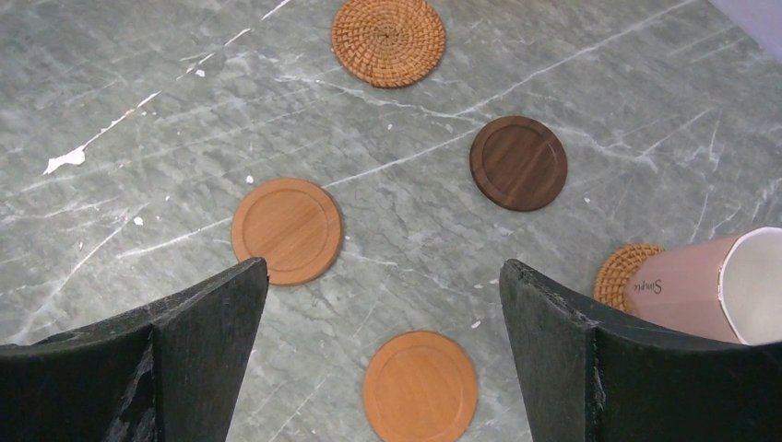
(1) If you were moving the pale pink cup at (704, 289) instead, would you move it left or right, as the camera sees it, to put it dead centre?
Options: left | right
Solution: left
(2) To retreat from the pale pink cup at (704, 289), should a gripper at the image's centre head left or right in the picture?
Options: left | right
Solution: left
